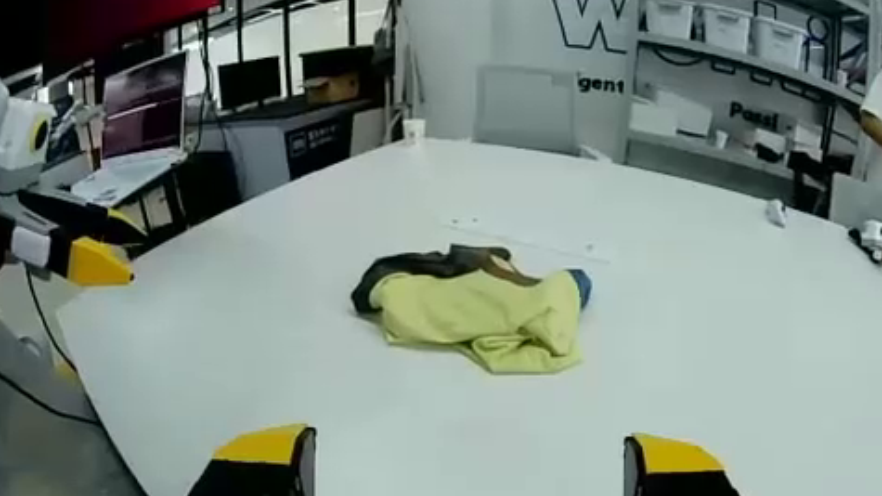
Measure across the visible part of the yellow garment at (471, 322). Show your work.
Physical size ~ 20.8 cm
Opposite edges: (381, 322), (576, 322)
Size in the image = 576 - 381 = 195 px
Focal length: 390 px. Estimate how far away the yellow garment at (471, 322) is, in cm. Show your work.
Depth = focal length * physical size / size in the image = 390 * 20.8 / 195 = 41.6 cm
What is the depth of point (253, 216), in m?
0.716
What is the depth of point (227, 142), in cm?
233.7
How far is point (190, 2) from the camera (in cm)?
50.9
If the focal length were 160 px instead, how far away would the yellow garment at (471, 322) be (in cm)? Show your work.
Depth = focal length * physical size / size in the image = 160 * 20.8 / 195 = 17.1 cm
